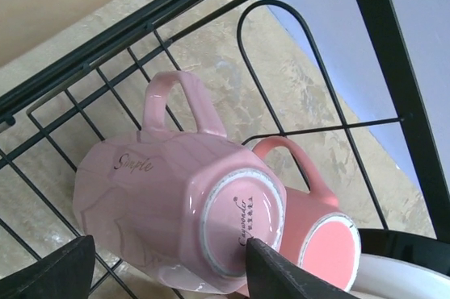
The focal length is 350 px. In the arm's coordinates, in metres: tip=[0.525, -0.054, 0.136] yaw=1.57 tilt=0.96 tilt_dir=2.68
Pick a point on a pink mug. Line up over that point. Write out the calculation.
Pink mug: at (180, 194)
Spot straight below the gripper: (169, 243)
Offset right in the picture ≈ -0.002 m
Offset up in the picture ≈ 0.021 m
Picture right, in the arm's axes = (cos(yaw), sin(yaw)) = (cos(1.57), sin(1.57)) = (0.001, 1.000)
Picture up, in the arm's axes = (-sin(yaw), cos(yaw)) = (-1.000, 0.001)
Move = offset right * picture right + offset up * picture up = -0.002 * (0.001, 1.000) + 0.021 * (-1.000, 0.001) = (-0.021, -0.002) m
New position = tip + move = (0.525, -0.054) + (-0.021, -0.002) = (0.504, -0.056) m
Length of the move = sqrt((-0.021)^2 + (-0.002)^2) = 0.021 m
Lined up before the move (within 0.02 m)? 0.021 >= 0.02, so no
